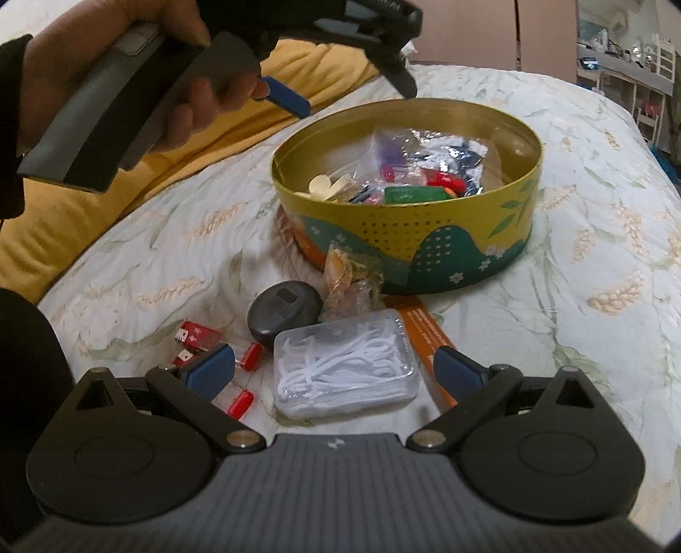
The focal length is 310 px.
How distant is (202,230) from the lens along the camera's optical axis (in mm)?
330

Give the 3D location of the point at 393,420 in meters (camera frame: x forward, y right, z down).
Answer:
(0.164, 0.032, 0.084)

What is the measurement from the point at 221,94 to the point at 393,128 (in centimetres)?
25.3

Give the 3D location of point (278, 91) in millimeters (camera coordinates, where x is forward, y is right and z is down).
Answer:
(160, -34, -104)

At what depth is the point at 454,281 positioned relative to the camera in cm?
22.5

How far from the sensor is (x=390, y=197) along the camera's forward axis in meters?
0.224

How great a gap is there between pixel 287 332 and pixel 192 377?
116 millimetres

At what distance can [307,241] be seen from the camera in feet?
0.854

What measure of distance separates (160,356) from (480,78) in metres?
0.857

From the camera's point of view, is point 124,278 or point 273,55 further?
point 273,55

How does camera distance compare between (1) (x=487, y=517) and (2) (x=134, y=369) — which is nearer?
(1) (x=487, y=517)

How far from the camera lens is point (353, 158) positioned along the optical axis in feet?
1.101

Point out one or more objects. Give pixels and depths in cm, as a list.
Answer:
- dark oval case [285, 309]: 22.4 cm
- crinkled snack wrapper [347, 281]: 20.1 cm
- orange sachet [426, 330]: 20.2 cm

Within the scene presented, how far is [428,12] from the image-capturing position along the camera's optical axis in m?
1.638

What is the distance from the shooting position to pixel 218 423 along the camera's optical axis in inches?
2.39

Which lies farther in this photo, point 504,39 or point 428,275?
point 504,39

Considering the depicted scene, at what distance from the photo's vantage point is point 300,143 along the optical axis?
335 millimetres

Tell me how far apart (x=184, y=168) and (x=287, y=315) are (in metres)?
0.388
